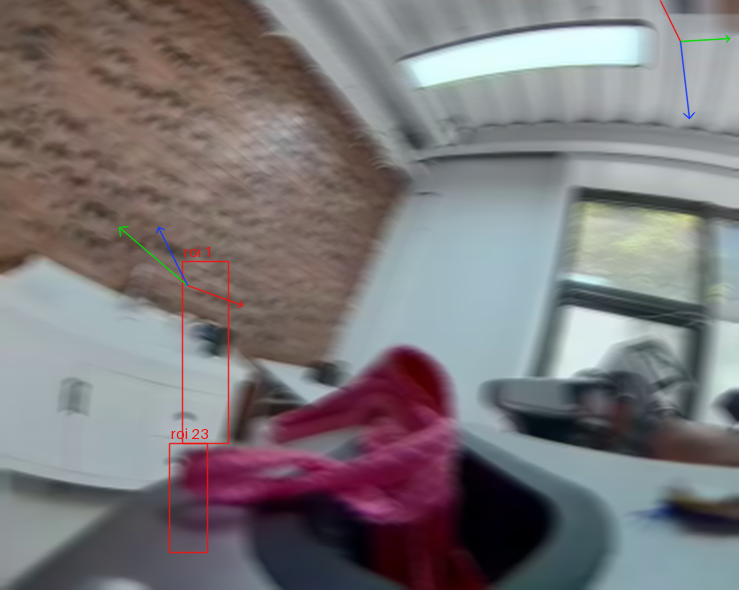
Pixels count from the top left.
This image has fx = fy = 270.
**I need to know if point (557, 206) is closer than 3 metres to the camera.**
yes

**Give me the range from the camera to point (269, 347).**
1.76 metres

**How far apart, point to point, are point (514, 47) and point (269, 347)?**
2.13 metres

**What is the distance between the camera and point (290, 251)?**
1.74 metres

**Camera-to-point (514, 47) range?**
0.82 metres

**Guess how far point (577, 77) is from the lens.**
1.02 metres

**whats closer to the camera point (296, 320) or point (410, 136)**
point (296, 320)

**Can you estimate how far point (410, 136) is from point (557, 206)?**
1.57 metres

